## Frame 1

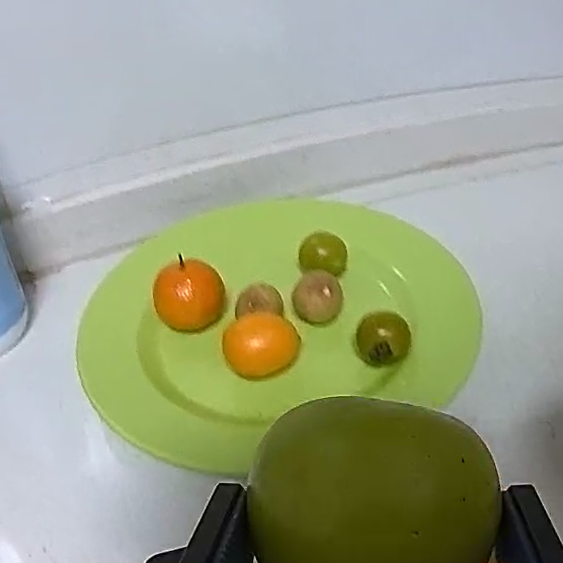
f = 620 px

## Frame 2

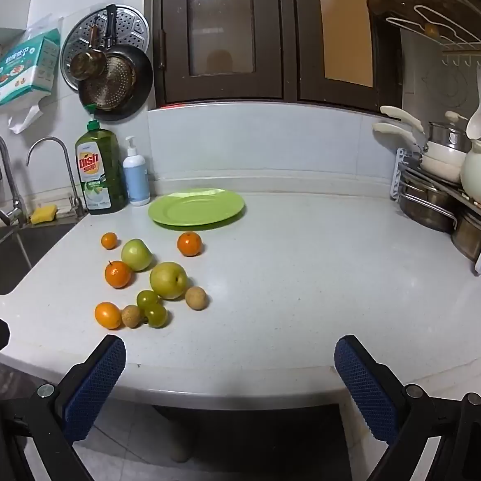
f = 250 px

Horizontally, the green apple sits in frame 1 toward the right.
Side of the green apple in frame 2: left.
